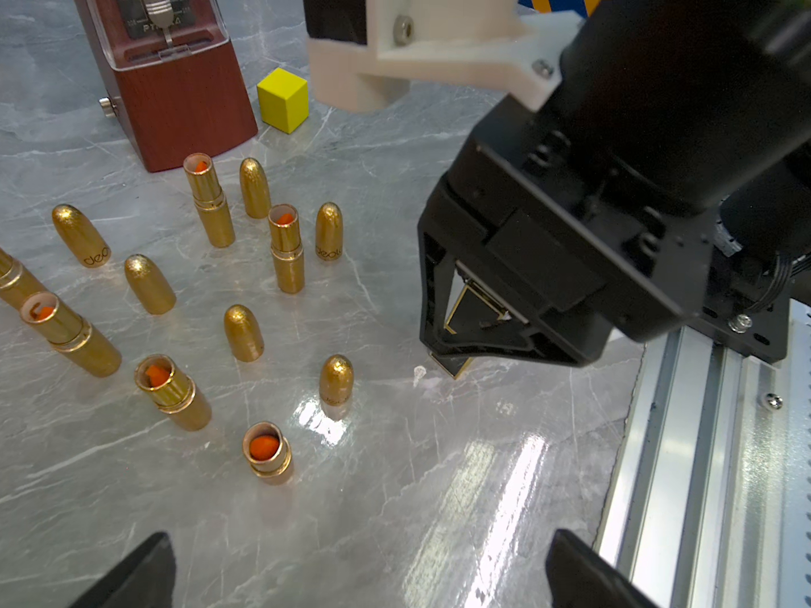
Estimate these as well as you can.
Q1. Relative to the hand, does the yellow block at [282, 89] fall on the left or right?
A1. left

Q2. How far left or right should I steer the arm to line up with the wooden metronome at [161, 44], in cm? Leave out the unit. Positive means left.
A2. 13.1

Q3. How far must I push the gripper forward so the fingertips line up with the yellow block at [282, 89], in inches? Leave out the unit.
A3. 11.4

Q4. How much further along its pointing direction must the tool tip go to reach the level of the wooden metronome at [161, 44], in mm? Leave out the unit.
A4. 238

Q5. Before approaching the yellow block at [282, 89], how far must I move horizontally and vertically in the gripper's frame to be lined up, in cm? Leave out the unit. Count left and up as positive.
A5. [6.4, 11.3]

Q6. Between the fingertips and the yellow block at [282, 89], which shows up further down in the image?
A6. the fingertips

